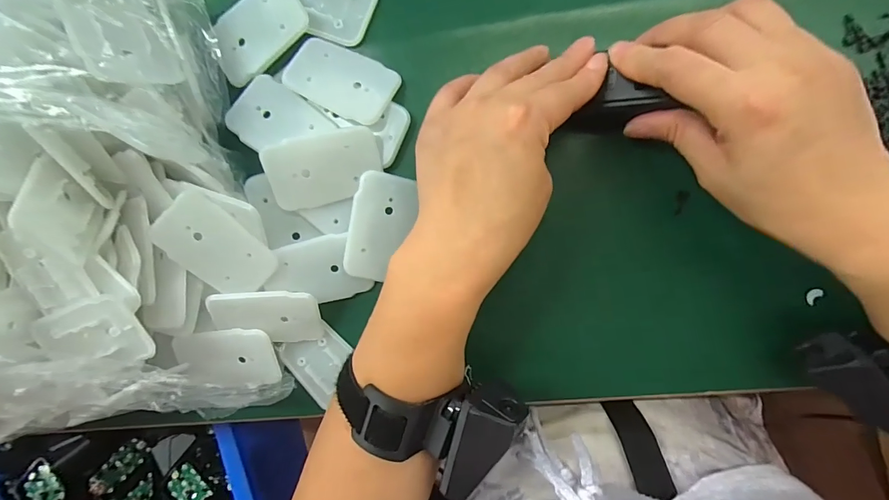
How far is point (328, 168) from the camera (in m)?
0.252
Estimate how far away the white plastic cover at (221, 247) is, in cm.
24.5
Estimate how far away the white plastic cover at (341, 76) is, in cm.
25.6
